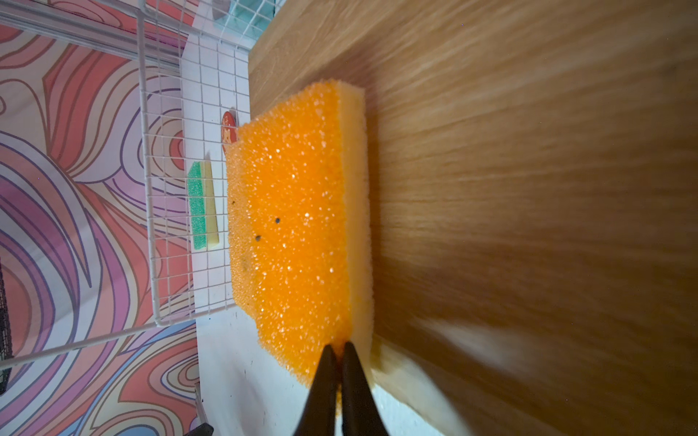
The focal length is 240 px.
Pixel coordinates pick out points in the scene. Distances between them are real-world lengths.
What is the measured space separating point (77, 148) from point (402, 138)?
655mm

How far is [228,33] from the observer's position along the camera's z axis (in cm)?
18.4

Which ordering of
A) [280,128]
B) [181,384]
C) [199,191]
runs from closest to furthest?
[280,128]
[199,191]
[181,384]

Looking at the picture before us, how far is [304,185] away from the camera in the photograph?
0.311 feet

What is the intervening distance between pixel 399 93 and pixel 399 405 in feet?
0.418

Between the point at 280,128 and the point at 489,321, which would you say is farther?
the point at 280,128

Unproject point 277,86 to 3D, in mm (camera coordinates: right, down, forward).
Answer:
(-38, -82, 163)

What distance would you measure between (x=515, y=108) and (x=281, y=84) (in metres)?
0.137

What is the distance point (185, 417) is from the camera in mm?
609

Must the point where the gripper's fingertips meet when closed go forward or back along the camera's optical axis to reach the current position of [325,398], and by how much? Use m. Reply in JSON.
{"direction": "back", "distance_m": 0.027}

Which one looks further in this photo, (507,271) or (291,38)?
(291,38)

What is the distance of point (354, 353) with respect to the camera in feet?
0.277

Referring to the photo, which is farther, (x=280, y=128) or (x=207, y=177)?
(x=207, y=177)

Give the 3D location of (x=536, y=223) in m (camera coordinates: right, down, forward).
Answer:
(0.051, 0.001, 0.061)

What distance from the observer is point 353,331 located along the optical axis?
9.1 centimetres

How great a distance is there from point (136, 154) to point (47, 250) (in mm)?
227

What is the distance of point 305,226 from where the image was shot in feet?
0.317

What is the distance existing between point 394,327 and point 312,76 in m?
0.123

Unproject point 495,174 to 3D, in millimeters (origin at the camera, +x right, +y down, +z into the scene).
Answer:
(45, -11, 67)

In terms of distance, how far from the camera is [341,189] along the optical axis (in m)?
0.087

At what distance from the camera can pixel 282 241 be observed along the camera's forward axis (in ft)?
0.356

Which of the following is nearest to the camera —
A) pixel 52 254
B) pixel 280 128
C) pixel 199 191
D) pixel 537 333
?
pixel 537 333

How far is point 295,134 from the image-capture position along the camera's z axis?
0.096 m

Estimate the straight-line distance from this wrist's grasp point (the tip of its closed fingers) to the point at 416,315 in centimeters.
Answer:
3.6

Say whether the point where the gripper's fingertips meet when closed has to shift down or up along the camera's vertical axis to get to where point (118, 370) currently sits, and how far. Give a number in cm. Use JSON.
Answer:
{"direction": "down", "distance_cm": 25.9}

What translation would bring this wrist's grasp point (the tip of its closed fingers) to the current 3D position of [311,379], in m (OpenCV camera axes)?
(-0.009, 0.014, 0.009)
